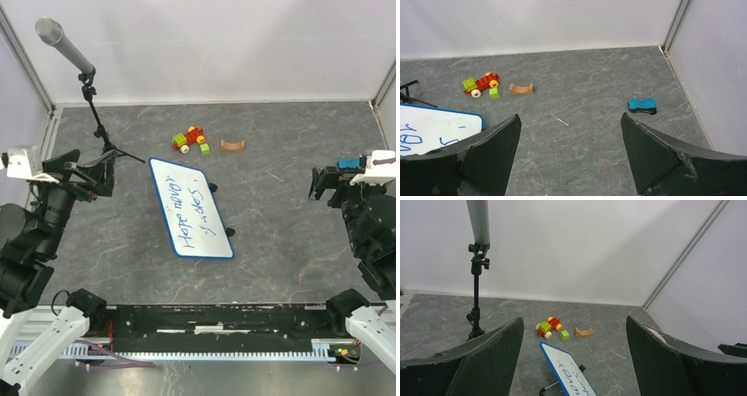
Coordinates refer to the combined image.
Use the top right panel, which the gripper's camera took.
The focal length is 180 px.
Q: Quick one: fingertip distance to the blue eraser @ column 643, row 105?
A: 393 millimetres
